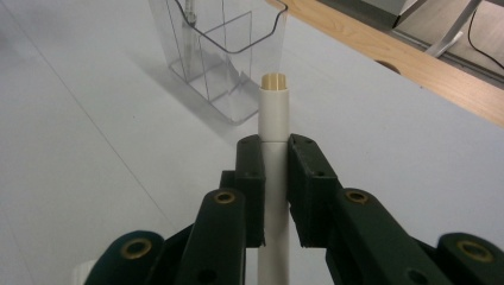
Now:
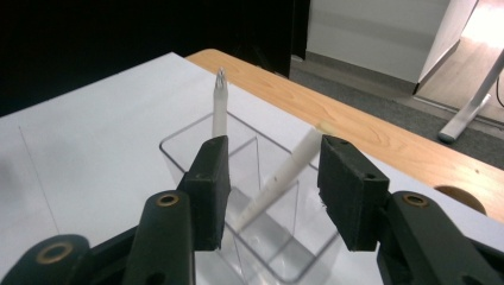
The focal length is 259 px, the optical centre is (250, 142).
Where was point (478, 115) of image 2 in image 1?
[447, 52]
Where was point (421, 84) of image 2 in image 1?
[402, 18]
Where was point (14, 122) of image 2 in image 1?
out of view
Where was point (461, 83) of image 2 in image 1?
[440, 20]
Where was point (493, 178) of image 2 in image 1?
[415, 57]
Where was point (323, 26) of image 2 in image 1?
out of view
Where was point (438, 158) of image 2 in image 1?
[378, 42]
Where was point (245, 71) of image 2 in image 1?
out of view
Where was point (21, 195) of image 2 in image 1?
[13, 45]
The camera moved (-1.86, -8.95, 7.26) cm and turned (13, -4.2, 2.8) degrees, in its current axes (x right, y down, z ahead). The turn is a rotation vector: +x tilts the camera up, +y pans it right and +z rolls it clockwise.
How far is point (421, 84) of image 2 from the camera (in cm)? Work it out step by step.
Match in image 1: (402, 18)
Lens distortion: small
With the camera's turn undone = (402, 18) rotated by (-13, 4.2, -2.8) degrees = (410, 73)
Shift in x = 410 − 421 = -11 px
Pixels from centre = 410 − 250 = 160 px
Depth = (focal length × move right − pixels from centre × move ahead) ÷ shift = (259 × (-1.86) − 160 × 7.26) ÷ (-11) = (-481.74 − 1161.6) ÷ (-11) = -1643.34 ÷ (-11) = 149.4 cm
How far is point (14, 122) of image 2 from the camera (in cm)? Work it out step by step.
Match in image 1: out of view, so can't triangulate
Estimated depth ≈ 39.2 cm
